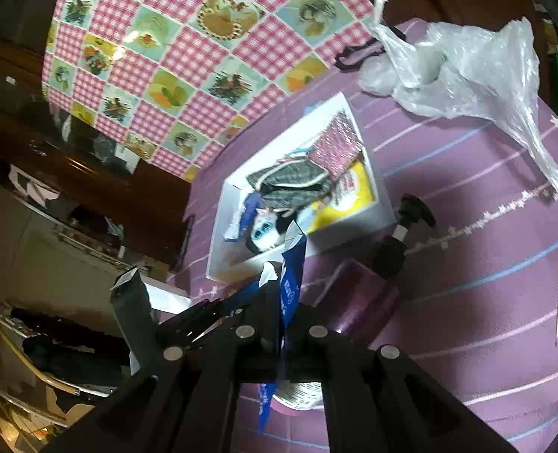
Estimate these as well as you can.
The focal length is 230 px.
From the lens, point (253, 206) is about 30.5 centimetres away.
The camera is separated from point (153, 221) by 107.6 centimetres.
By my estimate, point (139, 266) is 219.6 centimetres from the camera.
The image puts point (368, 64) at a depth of 22.5 centimetres.
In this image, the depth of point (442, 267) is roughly 14.0 centimetres.
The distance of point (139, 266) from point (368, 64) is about 266.7 centimetres.
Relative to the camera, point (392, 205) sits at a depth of 19.5 centimetres.
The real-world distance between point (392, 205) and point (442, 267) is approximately 7.7 centimetres.
